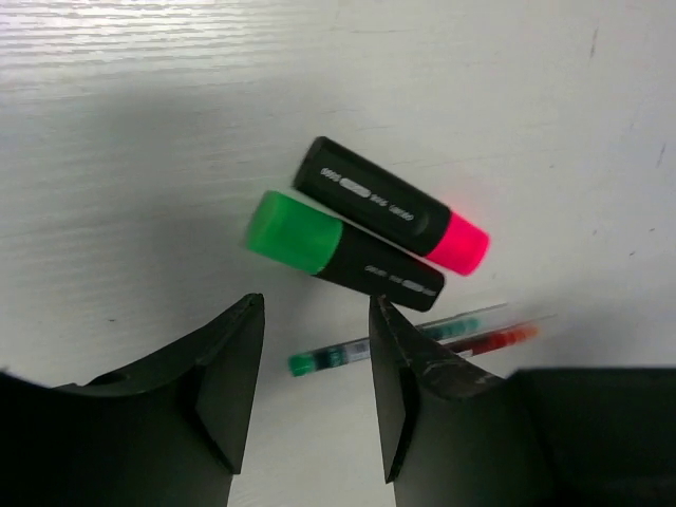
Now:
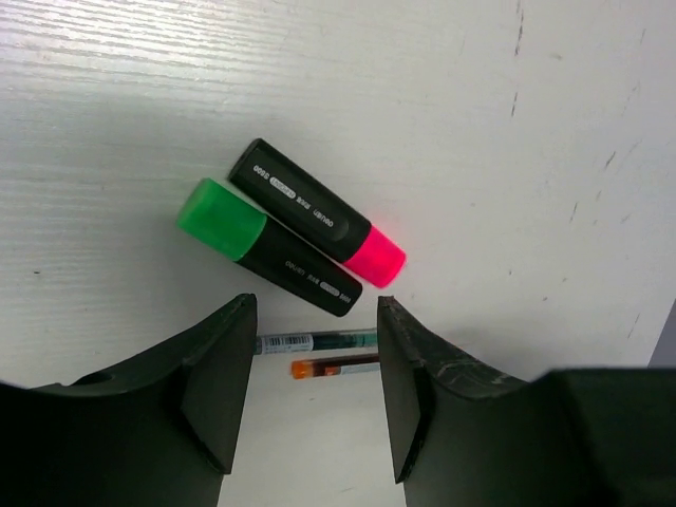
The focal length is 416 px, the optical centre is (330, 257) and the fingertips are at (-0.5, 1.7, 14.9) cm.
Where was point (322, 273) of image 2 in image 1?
[404, 271]
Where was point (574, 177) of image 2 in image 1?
[662, 113]
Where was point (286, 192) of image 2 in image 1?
[359, 192]
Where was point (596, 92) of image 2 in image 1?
out of view
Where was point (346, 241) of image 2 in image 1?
[427, 233]
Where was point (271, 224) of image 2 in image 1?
[348, 230]
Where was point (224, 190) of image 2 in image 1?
[292, 201]
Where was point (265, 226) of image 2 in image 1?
[342, 234]
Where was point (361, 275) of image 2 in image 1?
[445, 265]
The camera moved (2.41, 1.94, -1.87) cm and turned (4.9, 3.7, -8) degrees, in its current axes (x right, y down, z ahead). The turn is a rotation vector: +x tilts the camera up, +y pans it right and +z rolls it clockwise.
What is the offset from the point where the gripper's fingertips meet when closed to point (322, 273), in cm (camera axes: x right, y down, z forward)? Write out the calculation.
Same point in image 1: (404, 271)
Lens distortion: small
Without the rotation = (404, 271) rotated by (-4.9, -3.7, 8) degrees = (372, 315)
Parallax in x = 372 − 322 = 50 px
Pixels from centre = 372 − 330 = 42 px
Depth = (focal length × move right − pixels from centre × move ahead) ÷ parallax = (416 × 2.41 − 42 × (-1.87)) ÷ 50 = (1002.56 − (-78.54)) ÷ 50 = 1081.1 ÷ 50 = 21.6 cm
Right of the camera = (x − centre x) × depth ÷ focal length = (322 − 330) × 21.6 ÷ 416 = -0.4 cm
Down from the camera = (y − centre y) × depth ÷ focal length = (273 − 257) × 21.6 ÷ 416 = 0.8 cm
From the fingertips = (right, down, depth) − fingertips = (-0.4, 0.8, 21.6) − (-0.5, 1.7, 14.9) = (0.1, -0.9, 6.7) cm
Between the fingers? no
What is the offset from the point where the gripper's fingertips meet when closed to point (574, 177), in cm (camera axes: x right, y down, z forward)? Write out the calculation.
Same point in image 1: (662, 113)
Lens distortion: small
Without the rotation = (662, 113) rotated by (-4.9, -3.7, 8) degrees = (627, 200)
Parallax in x = 627 − 574 = 53 px
Pixels from centre = 627 − 330 = 297 px
Depth = (focal length × move right − pixels from centre × move ahead) ÷ parallax = (416 × 2.41 − 297 × (-1.87)) ÷ 53 = (1002.56 − (-555.39)) ÷ 53 = 1557.95 ÷ 53 = 29.4 cm
Right of the camera ≈ 17.5 cm
Down from the camera ≈ -5.7 cm
From the fingertips = (right, down, depth) − fingertips = (17.5, -5.7, 29.4) − (-0.5, 1.7, 14.9) = (18.0, -7.4, 14.5) cm
Between the fingers? no
